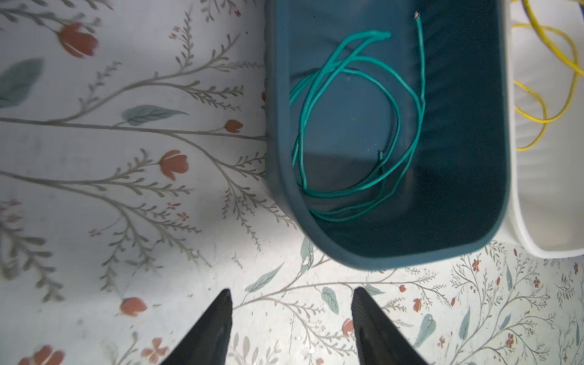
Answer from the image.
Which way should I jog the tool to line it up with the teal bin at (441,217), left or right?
Right!
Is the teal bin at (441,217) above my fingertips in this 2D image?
Yes.
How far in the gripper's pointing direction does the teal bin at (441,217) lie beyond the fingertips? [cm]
Looks like 6.0 cm.
